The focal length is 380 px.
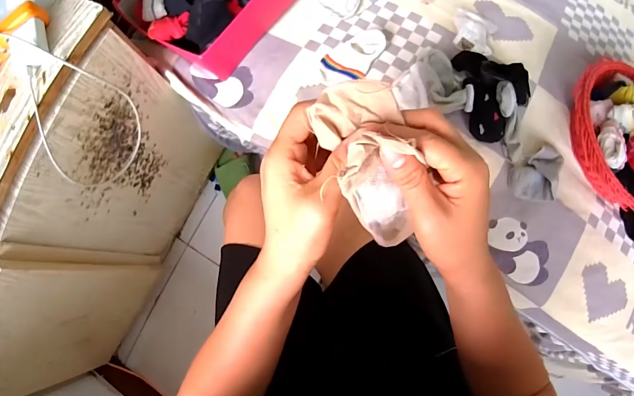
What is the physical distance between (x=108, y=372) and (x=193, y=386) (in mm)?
820

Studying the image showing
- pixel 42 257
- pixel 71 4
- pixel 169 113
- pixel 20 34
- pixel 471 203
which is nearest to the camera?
pixel 471 203

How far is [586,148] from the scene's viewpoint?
1.577ft

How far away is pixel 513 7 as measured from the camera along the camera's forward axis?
2.048ft

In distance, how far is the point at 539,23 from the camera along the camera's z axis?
2.010 feet

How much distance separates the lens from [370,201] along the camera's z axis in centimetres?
26.9

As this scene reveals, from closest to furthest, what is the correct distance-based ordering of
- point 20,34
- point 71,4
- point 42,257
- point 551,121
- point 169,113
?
point 20,34
point 71,4
point 42,257
point 551,121
point 169,113

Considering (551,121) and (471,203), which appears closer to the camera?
(471,203)

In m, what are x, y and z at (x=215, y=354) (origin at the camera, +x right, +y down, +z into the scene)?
(-0.093, 0.142, 0.315)

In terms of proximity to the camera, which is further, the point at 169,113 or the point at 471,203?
the point at 169,113

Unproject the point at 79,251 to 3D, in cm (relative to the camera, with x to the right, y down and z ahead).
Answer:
(-43.6, 9.4, 59.2)

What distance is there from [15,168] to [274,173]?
379 mm

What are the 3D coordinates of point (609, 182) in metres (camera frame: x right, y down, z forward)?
(0.456, -0.032, 0.461)

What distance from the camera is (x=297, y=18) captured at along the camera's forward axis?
60.8cm

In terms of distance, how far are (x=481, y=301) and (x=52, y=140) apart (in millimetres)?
536

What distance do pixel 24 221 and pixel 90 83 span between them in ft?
0.717

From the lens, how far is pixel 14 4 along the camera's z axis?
1.197 feet

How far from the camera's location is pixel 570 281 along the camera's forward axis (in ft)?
1.703

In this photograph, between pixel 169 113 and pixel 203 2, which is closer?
pixel 203 2

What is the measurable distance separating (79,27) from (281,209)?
38.0 centimetres

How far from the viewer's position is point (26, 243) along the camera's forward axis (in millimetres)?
437

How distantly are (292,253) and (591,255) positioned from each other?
0.553 m

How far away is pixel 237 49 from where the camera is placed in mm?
589
